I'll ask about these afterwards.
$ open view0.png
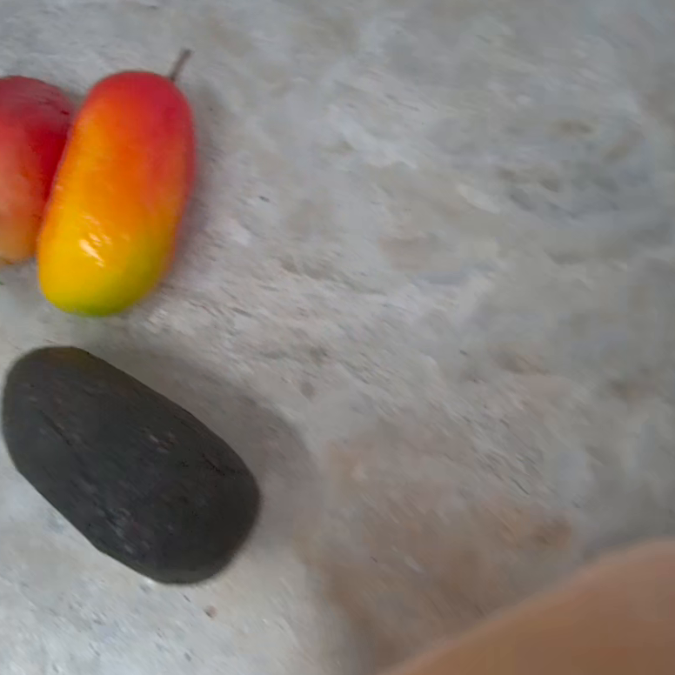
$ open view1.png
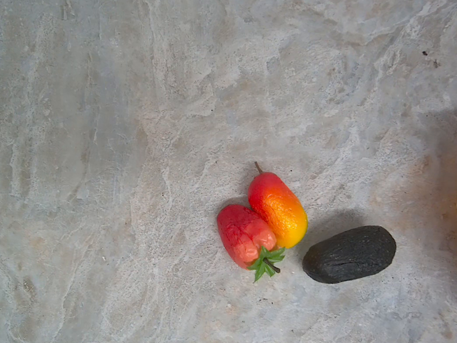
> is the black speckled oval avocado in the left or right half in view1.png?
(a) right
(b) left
(a) right
